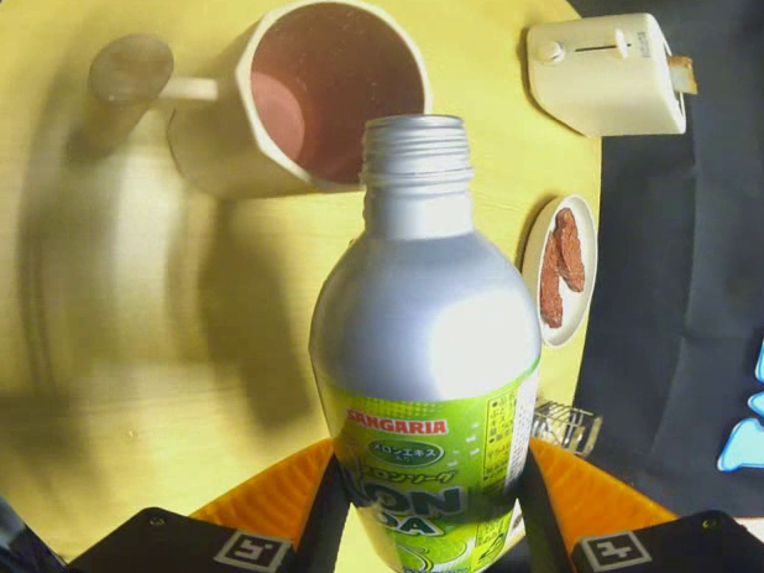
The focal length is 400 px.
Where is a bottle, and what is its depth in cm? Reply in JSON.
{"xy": [425, 355], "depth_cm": 8.5}
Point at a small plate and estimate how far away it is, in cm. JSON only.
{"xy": [561, 269], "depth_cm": 49.1}
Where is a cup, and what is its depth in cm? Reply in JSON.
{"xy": [308, 95], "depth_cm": 21.6}
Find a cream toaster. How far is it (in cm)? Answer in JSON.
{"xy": [608, 73], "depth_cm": 34.8}
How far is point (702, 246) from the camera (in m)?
0.61
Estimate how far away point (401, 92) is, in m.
0.18
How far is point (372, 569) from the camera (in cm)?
34.7
